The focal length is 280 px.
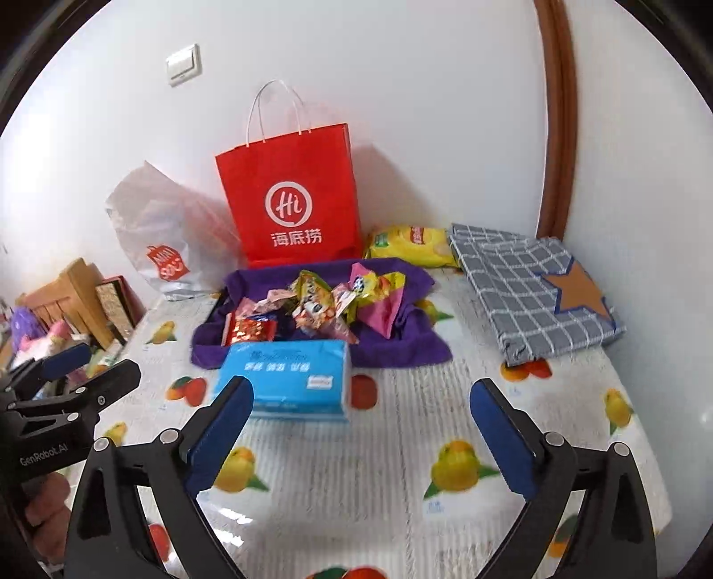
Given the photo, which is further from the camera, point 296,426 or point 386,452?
point 296,426

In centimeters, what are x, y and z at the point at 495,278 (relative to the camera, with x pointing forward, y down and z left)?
(42.4, -4.1, -22.4)

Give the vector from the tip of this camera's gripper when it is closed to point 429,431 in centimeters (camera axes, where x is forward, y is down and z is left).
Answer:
(14.6, 10.7, -7.3)

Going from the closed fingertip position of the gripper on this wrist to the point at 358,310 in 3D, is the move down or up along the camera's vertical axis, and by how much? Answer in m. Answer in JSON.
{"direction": "up", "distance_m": 0.026}

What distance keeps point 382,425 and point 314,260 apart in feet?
1.066

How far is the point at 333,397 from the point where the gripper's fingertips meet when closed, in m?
0.149

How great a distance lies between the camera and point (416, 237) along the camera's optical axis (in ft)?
1.729

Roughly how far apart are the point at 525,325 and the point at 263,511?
1.332ft

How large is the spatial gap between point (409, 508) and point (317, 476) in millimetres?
101

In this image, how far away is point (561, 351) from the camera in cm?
30.8

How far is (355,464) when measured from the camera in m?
0.255

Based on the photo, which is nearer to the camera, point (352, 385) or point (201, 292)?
point (352, 385)

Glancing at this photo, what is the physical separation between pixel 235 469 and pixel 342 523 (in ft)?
0.447

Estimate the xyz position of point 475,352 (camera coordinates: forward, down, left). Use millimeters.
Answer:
(350, 68, -154)

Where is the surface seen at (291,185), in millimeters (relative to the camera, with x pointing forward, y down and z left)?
(412, -193, 116)

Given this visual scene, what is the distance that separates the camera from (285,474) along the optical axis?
0.248 metres

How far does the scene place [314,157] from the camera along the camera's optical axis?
1.245 feet

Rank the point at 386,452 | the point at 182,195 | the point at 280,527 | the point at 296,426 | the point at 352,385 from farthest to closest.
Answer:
the point at 182,195 > the point at 352,385 > the point at 296,426 > the point at 386,452 > the point at 280,527

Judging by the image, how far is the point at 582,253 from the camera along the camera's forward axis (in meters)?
0.453

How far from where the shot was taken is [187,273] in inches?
18.46

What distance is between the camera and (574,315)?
34.5 cm

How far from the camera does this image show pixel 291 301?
40.3 centimetres

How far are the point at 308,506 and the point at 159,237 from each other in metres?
0.495

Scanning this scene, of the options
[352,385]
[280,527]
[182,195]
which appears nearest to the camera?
[280,527]

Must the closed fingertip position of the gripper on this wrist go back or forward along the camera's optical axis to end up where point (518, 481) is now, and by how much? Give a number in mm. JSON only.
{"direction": "back", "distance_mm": 67}

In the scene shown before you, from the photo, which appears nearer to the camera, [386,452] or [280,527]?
[280,527]

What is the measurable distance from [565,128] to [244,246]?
72.9 cm
